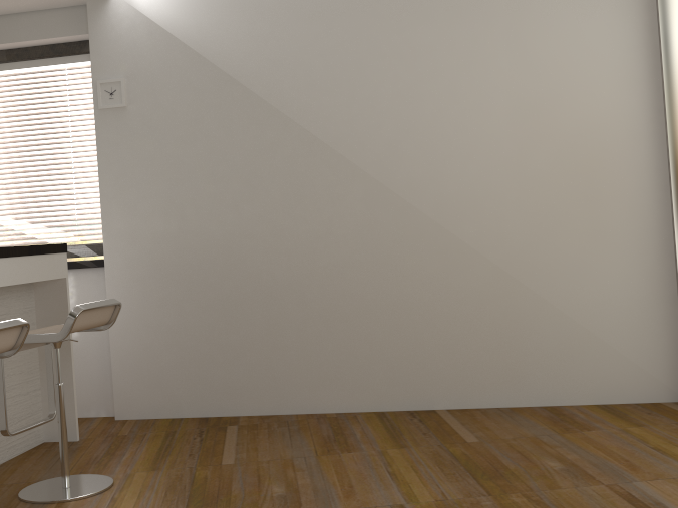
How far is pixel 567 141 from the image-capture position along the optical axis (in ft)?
16.8

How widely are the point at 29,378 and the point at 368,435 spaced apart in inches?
76.1

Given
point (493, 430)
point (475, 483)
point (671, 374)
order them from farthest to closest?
point (671, 374), point (493, 430), point (475, 483)

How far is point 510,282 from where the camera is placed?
5192mm

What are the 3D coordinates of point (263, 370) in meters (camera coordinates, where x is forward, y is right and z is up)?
(5.46, -0.46, -0.71)

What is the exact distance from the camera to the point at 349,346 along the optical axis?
17.6ft

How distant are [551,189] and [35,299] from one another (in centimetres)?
304

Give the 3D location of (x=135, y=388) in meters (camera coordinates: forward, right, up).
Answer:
(5.61, -1.28, -0.84)

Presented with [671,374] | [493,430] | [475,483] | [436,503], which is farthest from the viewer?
[671,374]

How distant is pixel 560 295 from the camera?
5.15 meters

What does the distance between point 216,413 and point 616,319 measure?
96.6 inches

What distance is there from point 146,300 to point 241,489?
1.97m

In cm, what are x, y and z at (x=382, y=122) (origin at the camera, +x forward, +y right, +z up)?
(528, 26, 78)

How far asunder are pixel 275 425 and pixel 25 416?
4.57 feet

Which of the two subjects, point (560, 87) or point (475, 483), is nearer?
point (475, 483)

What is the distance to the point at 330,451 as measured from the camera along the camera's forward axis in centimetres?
448

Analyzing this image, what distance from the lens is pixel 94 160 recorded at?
5914 millimetres

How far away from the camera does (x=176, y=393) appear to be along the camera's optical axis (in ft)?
18.3

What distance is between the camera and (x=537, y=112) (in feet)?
16.8

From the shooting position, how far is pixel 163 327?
18.2ft

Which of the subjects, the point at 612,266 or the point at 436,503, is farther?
the point at 612,266

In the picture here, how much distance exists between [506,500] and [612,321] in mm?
1909

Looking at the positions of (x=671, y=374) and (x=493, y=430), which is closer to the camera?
(x=493, y=430)
